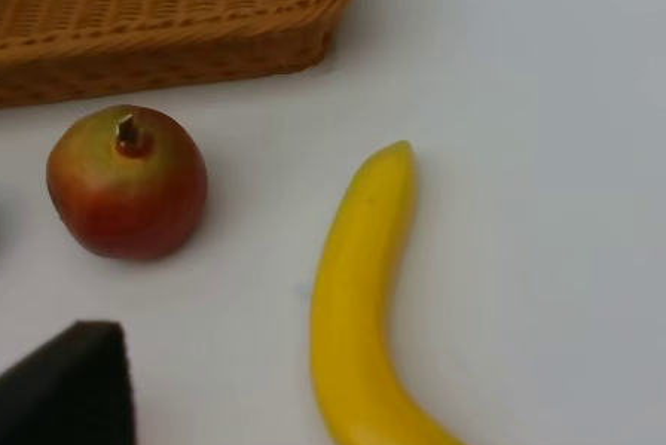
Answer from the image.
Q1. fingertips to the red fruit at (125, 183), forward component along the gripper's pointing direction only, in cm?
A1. ~27.3 cm

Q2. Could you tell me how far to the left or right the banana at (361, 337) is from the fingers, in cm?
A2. Left: 3.7 cm

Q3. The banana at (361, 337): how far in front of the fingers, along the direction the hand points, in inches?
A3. ~8.9 in

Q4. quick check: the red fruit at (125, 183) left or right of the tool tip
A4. Left

